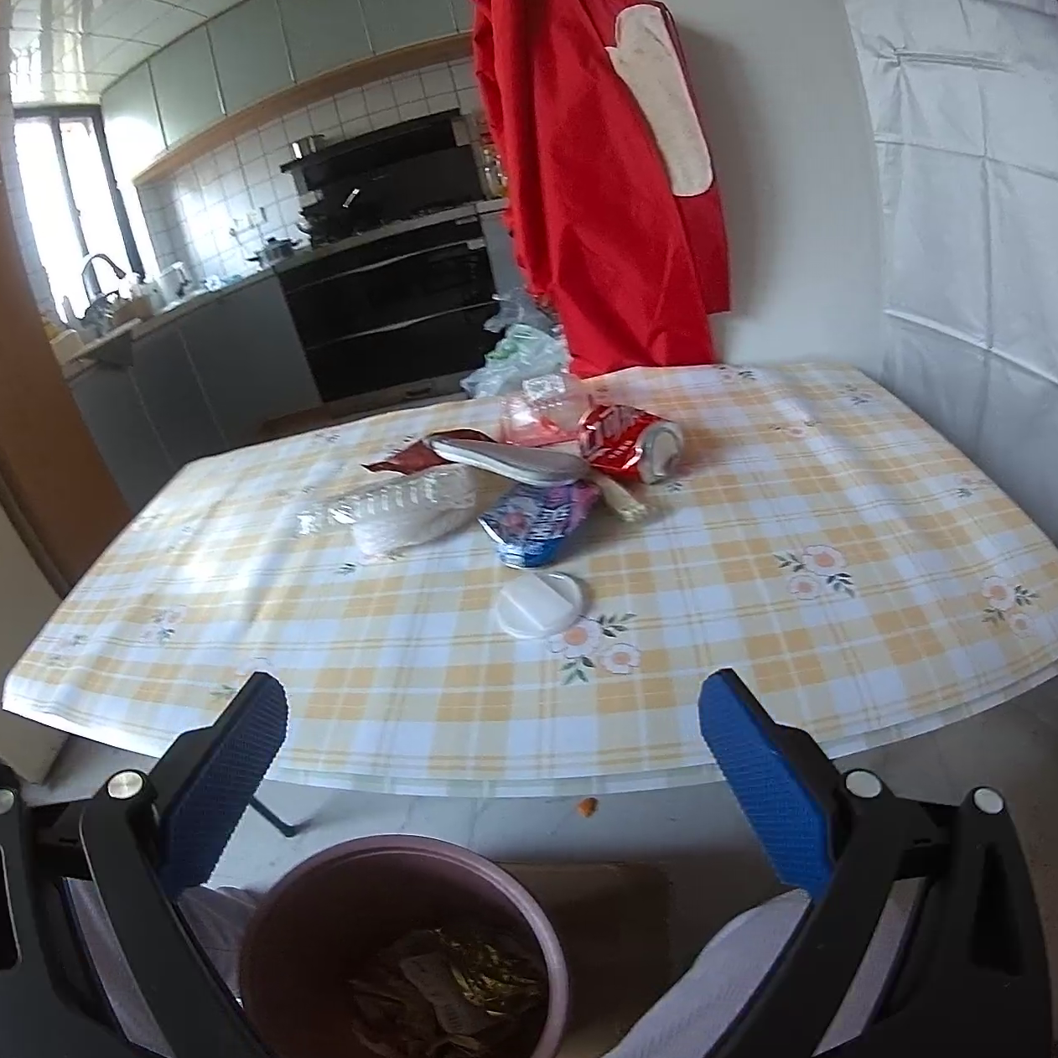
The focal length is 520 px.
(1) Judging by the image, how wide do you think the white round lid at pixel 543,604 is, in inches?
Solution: about 3 in
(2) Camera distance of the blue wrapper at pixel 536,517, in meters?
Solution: about 0.45 m
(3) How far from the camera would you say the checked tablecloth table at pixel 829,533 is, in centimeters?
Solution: about 38 cm
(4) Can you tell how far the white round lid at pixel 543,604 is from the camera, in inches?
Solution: about 15 in
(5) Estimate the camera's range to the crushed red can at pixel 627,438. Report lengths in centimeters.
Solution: about 51 cm
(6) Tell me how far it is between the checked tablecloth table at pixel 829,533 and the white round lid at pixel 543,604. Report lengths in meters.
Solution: about 0.26 m
